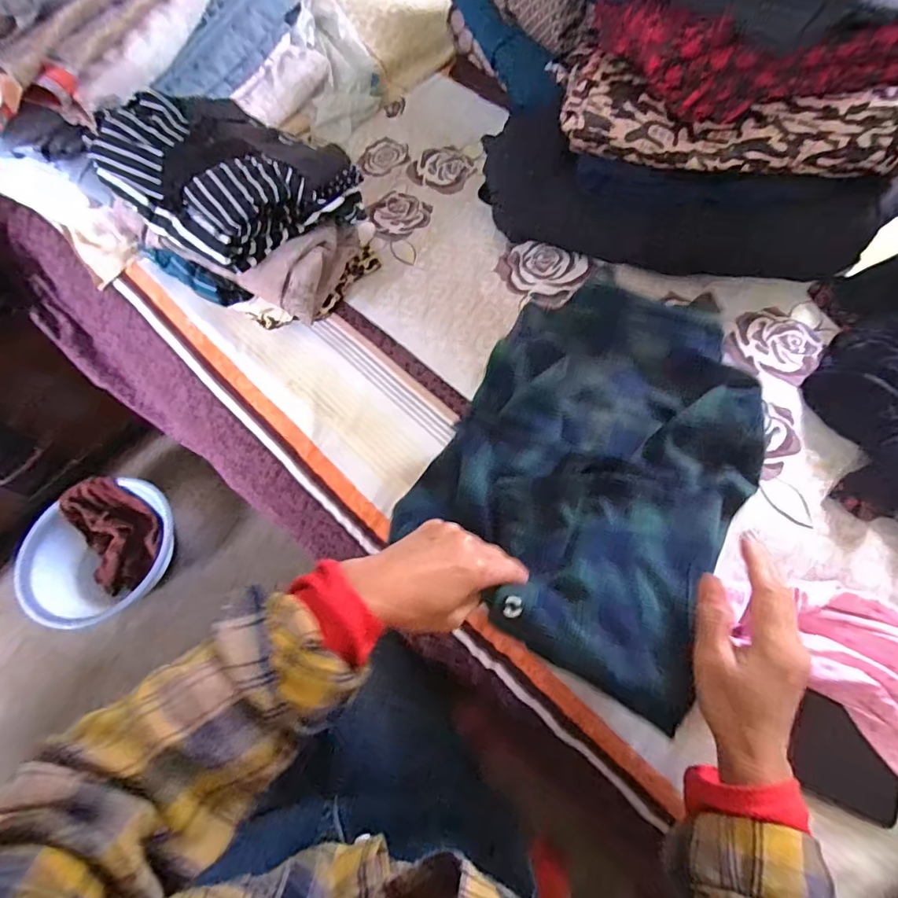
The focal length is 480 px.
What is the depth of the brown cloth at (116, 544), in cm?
112.8
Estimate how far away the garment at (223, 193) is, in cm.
59.5
